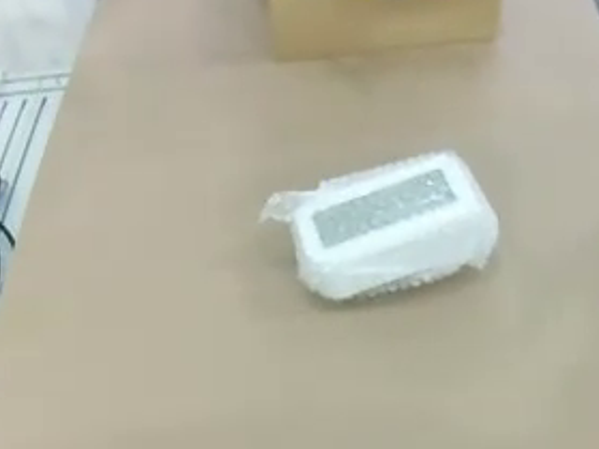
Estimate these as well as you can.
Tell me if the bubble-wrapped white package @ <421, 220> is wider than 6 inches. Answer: no
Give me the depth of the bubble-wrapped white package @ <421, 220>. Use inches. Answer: Looks like 23 inches.
